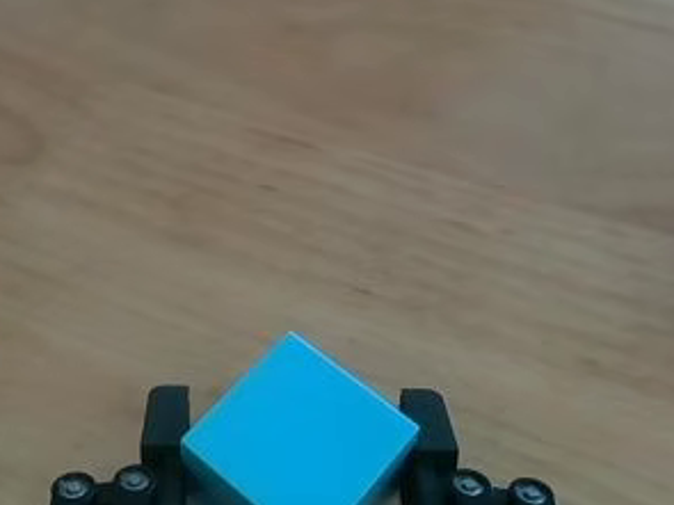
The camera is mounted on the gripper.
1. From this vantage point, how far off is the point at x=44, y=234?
22.0 centimeters.
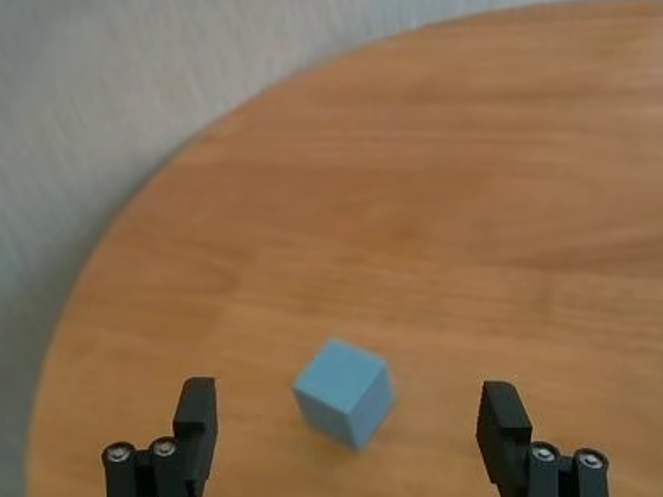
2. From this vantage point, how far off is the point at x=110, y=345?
36.4 centimeters.
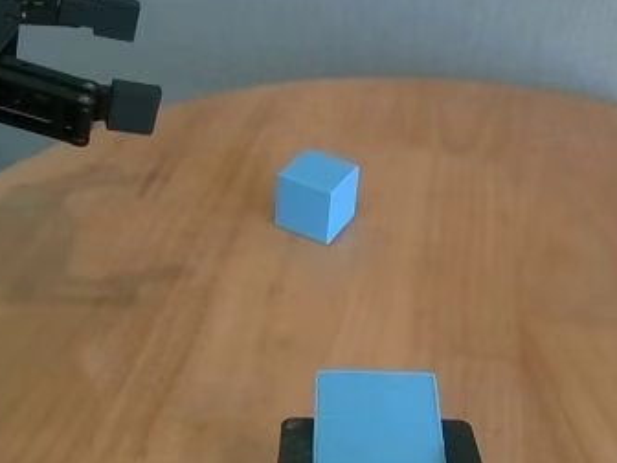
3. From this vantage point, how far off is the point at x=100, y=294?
31.7 centimeters.
